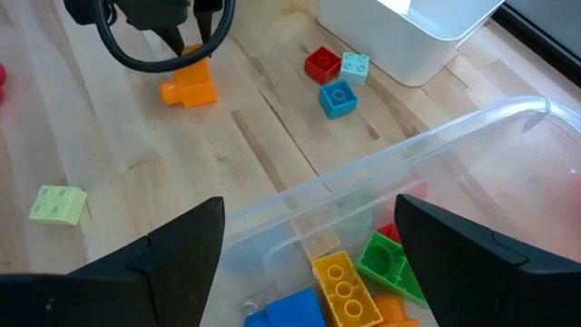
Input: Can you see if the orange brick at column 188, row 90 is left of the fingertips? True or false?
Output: True.
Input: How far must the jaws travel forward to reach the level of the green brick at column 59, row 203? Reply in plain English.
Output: Roughly 137 mm.
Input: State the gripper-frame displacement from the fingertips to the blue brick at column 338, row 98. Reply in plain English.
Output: 42 mm right, 7 mm up and 232 mm forward in the gripper frame.
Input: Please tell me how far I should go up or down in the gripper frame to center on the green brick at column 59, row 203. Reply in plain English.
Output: In the tool frame, the vertical correction needed to align with the green brick at column 59, row 203 is 72 mm down.
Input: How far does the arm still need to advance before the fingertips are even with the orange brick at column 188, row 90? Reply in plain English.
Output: Roughly 230 mm.
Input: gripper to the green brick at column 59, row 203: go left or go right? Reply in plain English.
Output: Left, judging by the image.
